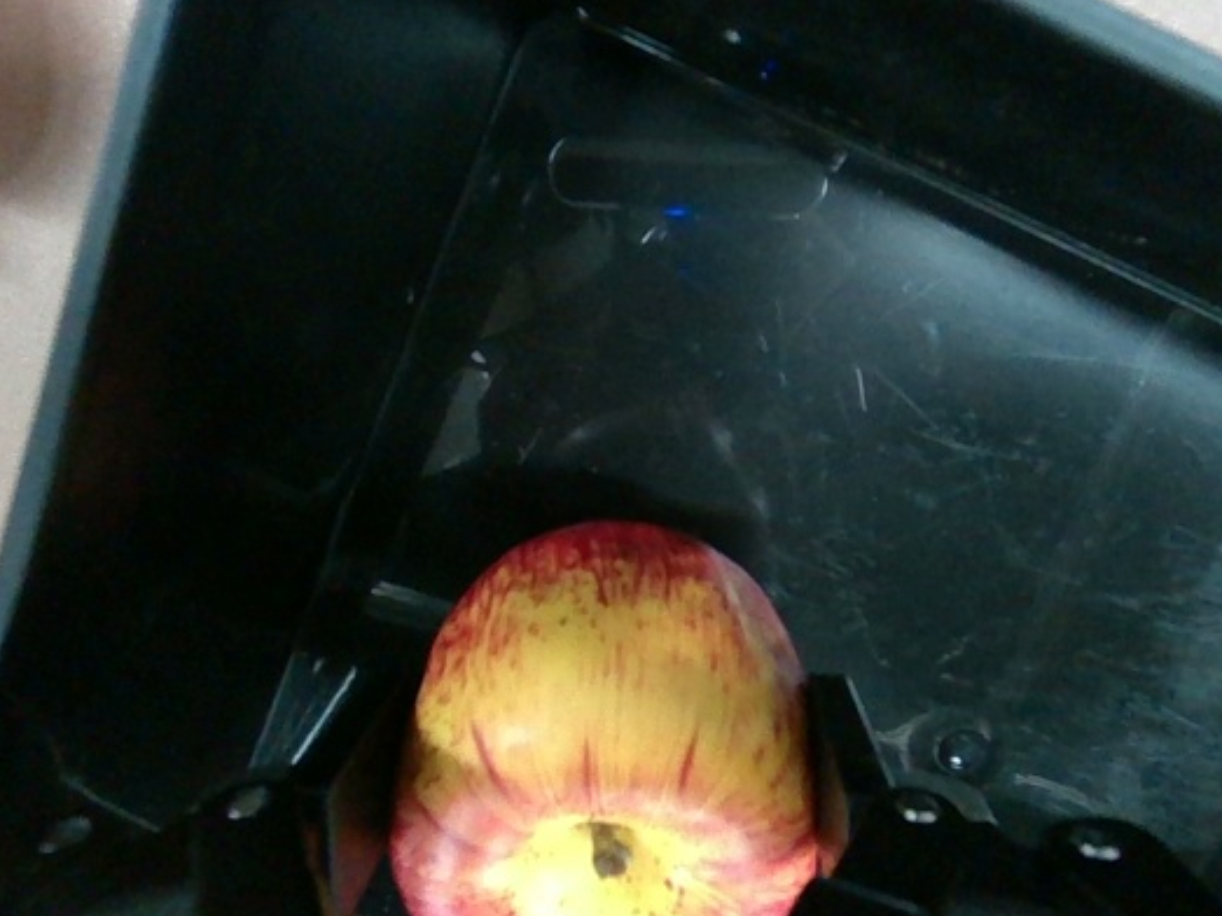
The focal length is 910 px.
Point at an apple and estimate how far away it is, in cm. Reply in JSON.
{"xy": [606, 781], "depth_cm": 12.0}
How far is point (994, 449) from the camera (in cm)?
18.8
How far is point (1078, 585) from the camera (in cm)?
19.4
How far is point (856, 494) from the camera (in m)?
0.191
